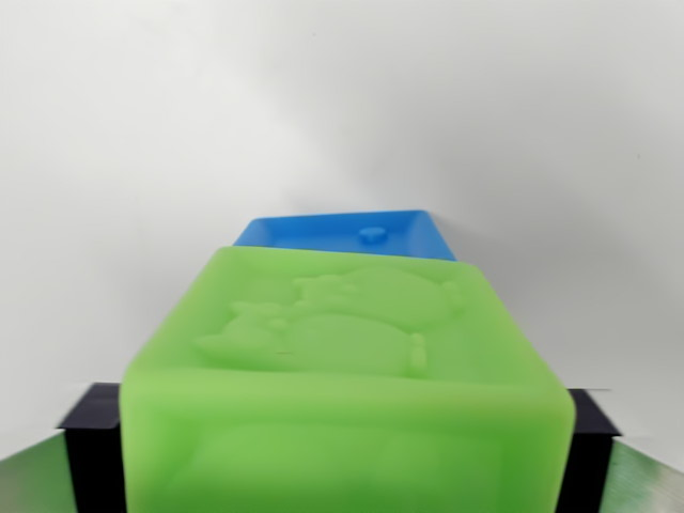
### Any idea how far the surface at (296, 74) is from the surface at (119, 269) (m)?
0.082 m

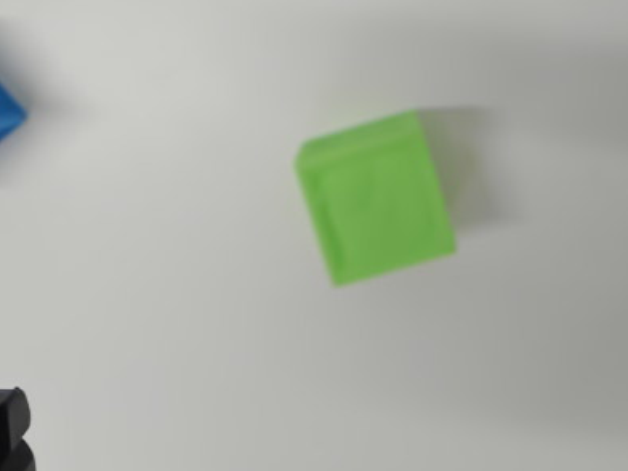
### Any idea how far the surface at (518, 446) is from the surface at (175, 193) (m)?
0.208 m

